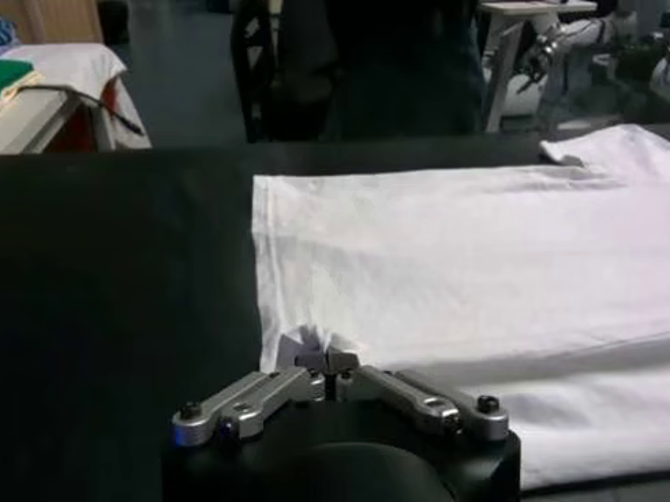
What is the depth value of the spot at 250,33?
1521 mm
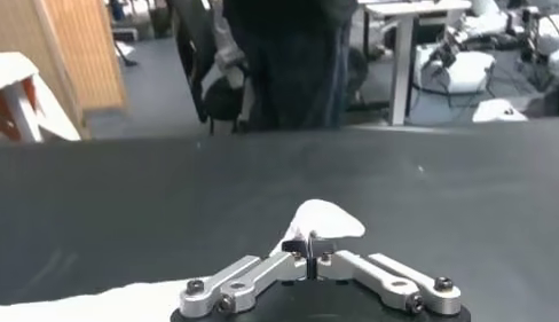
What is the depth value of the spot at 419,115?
2348 mm
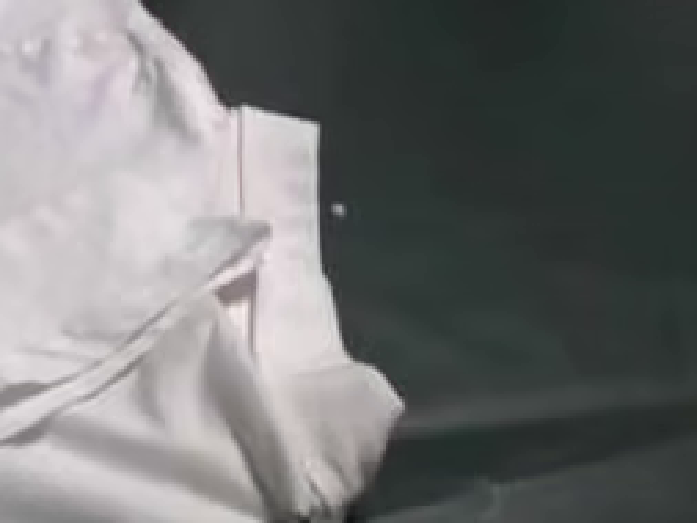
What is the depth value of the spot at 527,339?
317 mm
